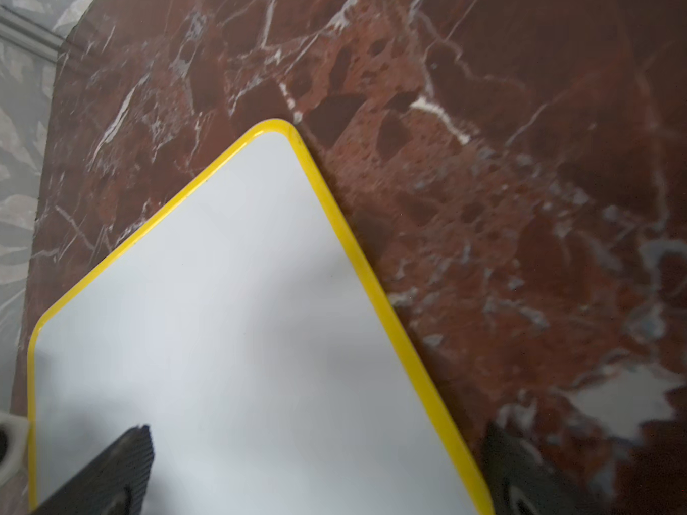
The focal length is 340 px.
With a tolerance of 50 mm, is the gripper pointed at the whiteboard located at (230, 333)? Write 1 for yes and 0 for no.
1

tcp to the whiteboard along the approach axis, how far
Give it in mm.
54 mm

